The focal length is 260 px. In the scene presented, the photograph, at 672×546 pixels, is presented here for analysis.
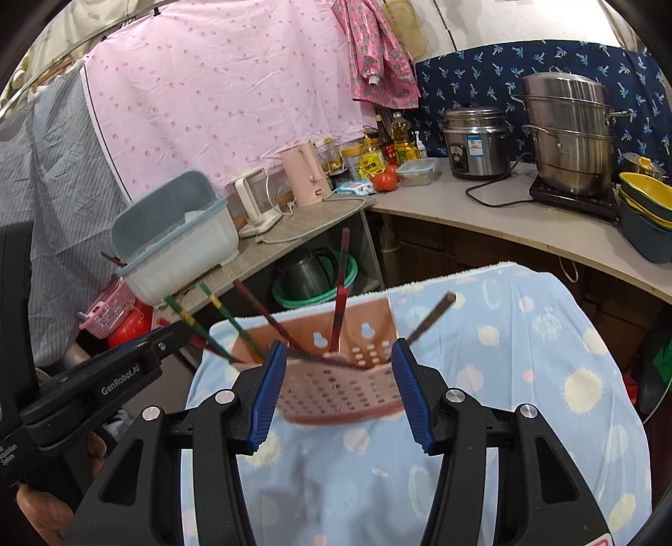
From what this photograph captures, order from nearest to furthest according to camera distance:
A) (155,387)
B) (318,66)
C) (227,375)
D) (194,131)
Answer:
(227,375) < (155,387) < (194,131) < (318,66)

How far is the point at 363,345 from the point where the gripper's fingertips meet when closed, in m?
0.190

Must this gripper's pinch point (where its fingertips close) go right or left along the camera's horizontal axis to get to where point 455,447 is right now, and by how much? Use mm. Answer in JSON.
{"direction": "right", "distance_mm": 31}

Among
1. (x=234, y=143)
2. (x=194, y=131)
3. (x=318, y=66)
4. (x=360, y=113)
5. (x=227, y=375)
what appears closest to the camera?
(x=227, y=375)

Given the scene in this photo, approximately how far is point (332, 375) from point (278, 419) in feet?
0.549

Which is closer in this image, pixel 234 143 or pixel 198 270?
pixel 198 270

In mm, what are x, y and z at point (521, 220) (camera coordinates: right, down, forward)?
(447, -151, 508)

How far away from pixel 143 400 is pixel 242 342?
2.253 ft

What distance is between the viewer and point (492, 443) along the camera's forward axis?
62 millimetres

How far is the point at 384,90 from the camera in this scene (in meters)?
0.990

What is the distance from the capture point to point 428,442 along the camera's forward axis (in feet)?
0.207

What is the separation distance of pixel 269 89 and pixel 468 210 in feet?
2.961

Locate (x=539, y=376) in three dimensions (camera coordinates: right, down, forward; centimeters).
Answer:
(26.5, 12.3, 25.1)

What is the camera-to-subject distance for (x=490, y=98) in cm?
72.0

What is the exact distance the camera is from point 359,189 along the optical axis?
93.7 cm

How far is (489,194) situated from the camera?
0.673m

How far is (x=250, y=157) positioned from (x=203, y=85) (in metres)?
0.378

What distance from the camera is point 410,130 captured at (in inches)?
38.71

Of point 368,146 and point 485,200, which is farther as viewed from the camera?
point 368,146

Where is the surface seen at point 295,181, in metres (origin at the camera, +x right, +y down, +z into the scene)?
(-0.161, -0.388, 0.937)

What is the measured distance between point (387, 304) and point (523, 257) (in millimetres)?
504

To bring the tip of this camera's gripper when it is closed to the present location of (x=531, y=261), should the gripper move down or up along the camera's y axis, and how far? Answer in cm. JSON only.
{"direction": "up", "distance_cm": 9.0}

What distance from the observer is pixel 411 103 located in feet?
3.254

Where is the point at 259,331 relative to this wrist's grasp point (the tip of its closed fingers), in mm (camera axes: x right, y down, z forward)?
(-98, 24, 180)

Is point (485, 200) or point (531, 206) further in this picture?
point (485, 200)

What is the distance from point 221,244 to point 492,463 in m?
0.794

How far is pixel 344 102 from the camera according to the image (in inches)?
41.67
